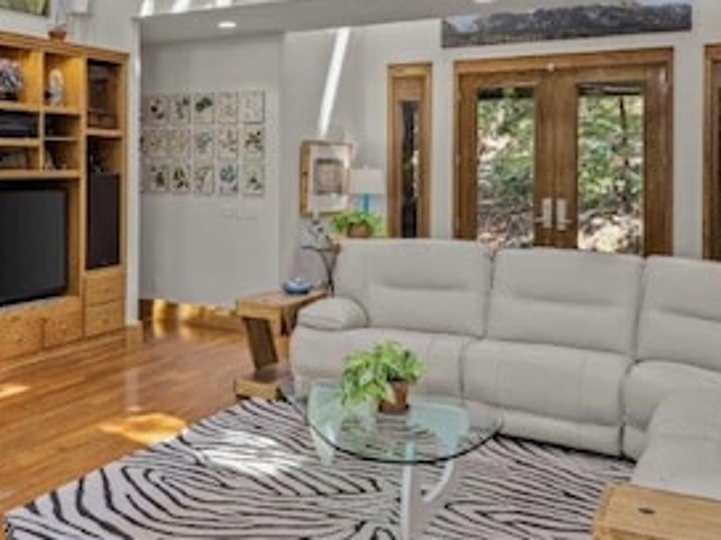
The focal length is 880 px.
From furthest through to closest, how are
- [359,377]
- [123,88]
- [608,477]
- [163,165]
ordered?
[163,165]
[123,88]
[608,477]
[359,377]

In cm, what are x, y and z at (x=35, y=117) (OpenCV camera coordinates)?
(-222, -104, 570)

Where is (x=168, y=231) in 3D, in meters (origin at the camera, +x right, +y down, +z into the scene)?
(-1.71, -0.34, 7.68)

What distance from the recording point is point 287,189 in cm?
727

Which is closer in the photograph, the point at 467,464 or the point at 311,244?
the point at 467,464

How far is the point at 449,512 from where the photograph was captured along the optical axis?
372 centimetres

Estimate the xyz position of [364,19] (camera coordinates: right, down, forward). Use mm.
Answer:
(19, -1831, 6405)

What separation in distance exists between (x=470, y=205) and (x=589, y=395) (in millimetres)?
3549

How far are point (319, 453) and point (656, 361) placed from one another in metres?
1.71

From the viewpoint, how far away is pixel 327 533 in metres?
3.45

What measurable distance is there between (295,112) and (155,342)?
2.21 m

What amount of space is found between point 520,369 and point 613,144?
3472 millimetres

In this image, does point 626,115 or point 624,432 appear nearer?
point 624,432

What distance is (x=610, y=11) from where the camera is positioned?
24.0 feet

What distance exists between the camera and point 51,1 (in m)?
6.21

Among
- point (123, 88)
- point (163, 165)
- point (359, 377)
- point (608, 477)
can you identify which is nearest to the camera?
point (359, 377)

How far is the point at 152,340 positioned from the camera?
678 centimetres

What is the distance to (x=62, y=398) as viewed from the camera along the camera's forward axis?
16.4ft

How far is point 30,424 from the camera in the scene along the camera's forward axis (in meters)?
4.47

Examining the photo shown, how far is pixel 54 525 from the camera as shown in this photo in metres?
3.31

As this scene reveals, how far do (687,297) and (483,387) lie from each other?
3.54 ft

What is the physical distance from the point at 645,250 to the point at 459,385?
10.8 ft

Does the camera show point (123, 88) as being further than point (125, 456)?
Yes
